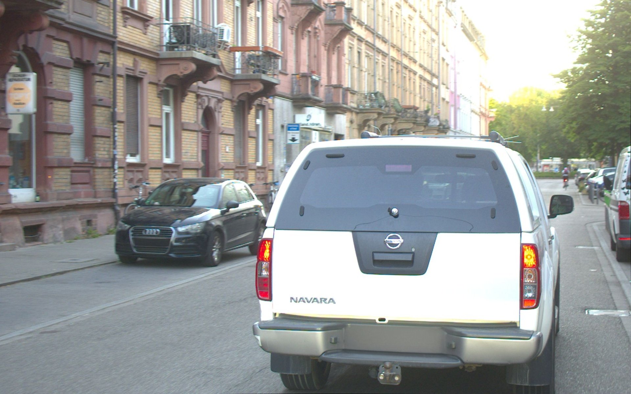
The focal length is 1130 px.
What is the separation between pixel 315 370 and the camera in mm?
7436

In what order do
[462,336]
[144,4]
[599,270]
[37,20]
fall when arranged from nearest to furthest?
1. [462,336]
2. [599,270]
3. [37,20]
4. [144,4]

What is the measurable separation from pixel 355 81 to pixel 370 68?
174 inches

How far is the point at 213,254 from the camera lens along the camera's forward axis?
18.3 metres

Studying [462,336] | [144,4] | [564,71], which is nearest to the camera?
[462,336]

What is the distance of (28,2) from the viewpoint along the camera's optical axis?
2018 cm

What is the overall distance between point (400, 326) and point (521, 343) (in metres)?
0.70

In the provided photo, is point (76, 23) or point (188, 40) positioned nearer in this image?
point (76, 23)

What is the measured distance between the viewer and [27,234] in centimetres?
2114

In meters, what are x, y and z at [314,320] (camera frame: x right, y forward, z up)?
(0.00, 6.62, -0.75)

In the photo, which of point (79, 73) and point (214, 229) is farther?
point (79, 73)

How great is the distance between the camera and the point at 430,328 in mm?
6523

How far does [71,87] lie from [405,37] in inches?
1867

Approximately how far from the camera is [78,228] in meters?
23.6

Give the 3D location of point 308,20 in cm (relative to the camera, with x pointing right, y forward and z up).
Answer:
(-17, 4292, 653)

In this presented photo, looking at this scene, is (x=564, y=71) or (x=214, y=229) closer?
(x=214, y=229)

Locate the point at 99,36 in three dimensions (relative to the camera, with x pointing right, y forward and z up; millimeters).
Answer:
(-4719, 24809, 3431)

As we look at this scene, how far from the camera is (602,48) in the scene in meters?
66.1

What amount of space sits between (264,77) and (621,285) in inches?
824

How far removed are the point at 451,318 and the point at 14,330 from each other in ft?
20.8

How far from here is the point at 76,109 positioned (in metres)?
23.7

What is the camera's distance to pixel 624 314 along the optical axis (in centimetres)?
1264

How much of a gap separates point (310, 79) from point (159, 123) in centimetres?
1491
